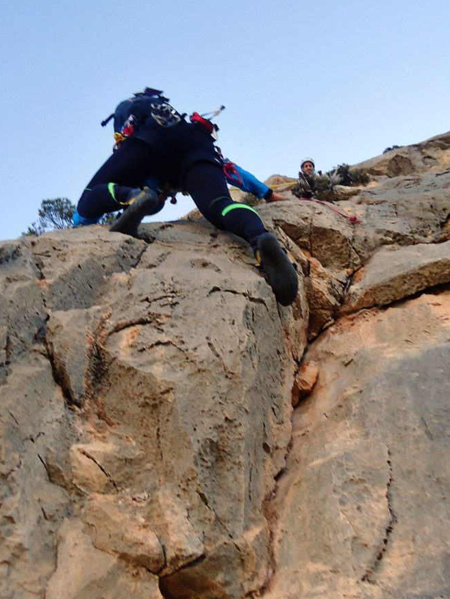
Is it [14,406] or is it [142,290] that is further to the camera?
[142,290]

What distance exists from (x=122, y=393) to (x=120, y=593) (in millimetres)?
1136

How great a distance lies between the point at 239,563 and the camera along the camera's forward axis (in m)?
3.10

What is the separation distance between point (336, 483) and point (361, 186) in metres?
6.34

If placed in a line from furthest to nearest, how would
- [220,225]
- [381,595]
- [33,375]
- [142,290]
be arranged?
1. [220,225]
2. [142,290]
3. [33,375]
4. [381,595]

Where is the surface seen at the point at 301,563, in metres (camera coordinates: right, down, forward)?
(0.42, 1.46, 3.17)

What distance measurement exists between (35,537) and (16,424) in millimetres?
609

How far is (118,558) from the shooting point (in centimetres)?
294

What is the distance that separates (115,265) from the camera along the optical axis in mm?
4421

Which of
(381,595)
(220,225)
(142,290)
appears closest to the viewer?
(381,595)

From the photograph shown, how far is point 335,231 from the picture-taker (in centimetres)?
592

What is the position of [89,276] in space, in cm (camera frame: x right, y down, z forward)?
(-101, -17, 418)

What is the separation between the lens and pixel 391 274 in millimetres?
5301

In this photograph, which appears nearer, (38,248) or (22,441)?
(22,441)

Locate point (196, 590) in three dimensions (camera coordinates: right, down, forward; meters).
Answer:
(-0.16, 1.56, 3.04)

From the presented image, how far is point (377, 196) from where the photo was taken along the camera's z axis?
24.4 feet

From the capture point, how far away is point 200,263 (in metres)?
4.63

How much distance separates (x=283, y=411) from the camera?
4.23 meters

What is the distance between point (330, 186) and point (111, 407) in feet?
19.9

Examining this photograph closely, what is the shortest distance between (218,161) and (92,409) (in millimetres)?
2744

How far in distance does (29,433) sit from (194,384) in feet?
3.33

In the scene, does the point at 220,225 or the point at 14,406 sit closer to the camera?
the point at 14,406

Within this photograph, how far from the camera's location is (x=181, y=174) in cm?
528
